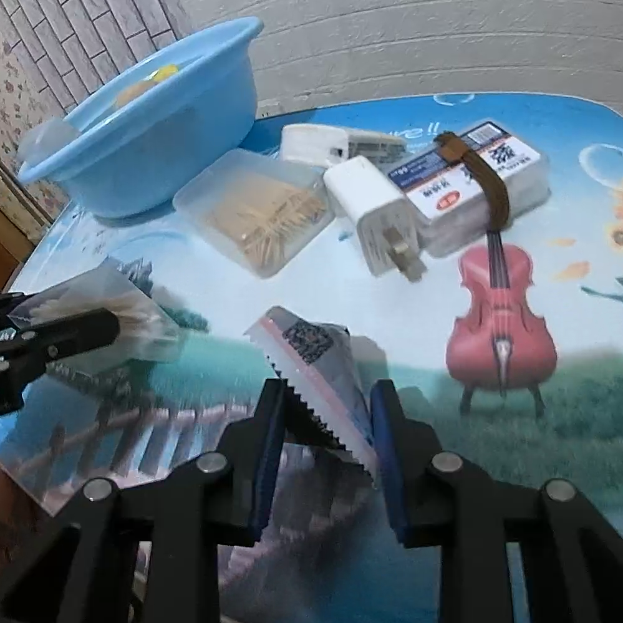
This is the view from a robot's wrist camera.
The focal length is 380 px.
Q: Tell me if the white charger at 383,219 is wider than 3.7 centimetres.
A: No.
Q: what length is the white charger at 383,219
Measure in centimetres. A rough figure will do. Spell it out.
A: Six centimetres.
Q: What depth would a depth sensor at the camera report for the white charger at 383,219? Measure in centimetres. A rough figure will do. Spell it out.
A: Fifteen centimetres.
